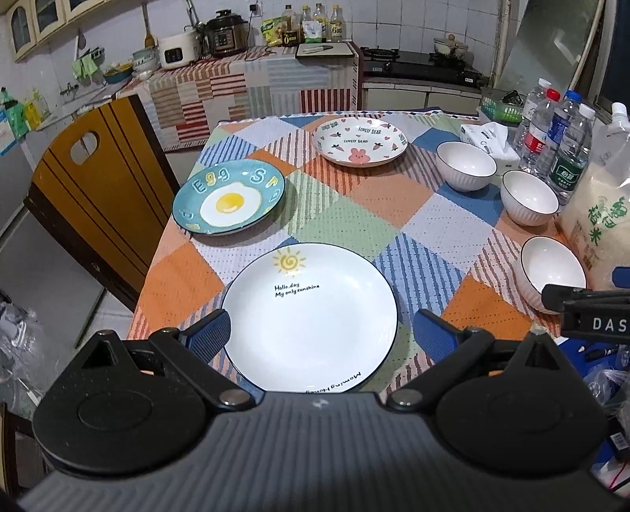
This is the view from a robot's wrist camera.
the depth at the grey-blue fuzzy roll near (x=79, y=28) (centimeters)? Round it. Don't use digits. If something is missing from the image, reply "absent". absent
I need the actual distance from the point at (x=225, y=94) to the point at (x=546, y=132), not the on-screen one. In centimeters, please. Round it. Don't use digits. one hundred forty centimetres
Depth of the egg plate near (x=229, y=197) from the viewer (centimeters)? Round it. Don't use digits. If something is missing from the image, reply "absent". fifty centimetres
The point at (x=75, y=216) or the sun plate near (x=311, y=319), farther from camera? If something is missing from the image, reply "absent". the point at (x=75, y=216)
Check whether the distance from the camera to the point at (x=129, y=305) is below 40 centimetres. Answer yes or no. no
